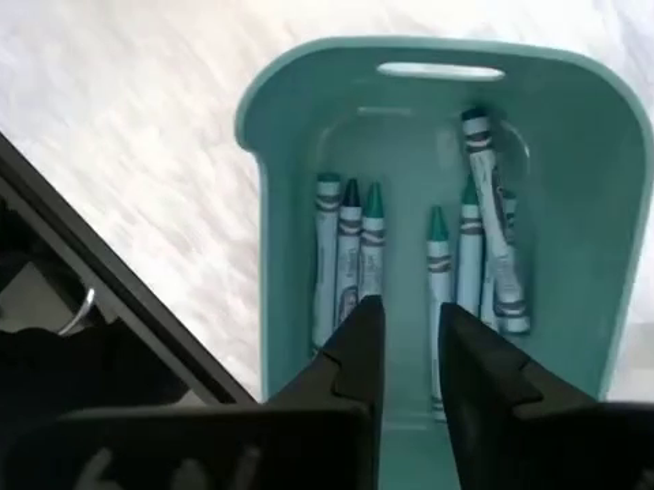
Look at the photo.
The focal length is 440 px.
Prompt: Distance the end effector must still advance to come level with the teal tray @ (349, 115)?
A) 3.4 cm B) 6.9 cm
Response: B

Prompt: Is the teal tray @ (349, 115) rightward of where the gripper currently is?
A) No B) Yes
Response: A

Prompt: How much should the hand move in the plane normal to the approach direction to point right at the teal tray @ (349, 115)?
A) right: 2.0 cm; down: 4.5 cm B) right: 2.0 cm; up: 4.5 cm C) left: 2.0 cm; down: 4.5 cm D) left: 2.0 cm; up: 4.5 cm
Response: D

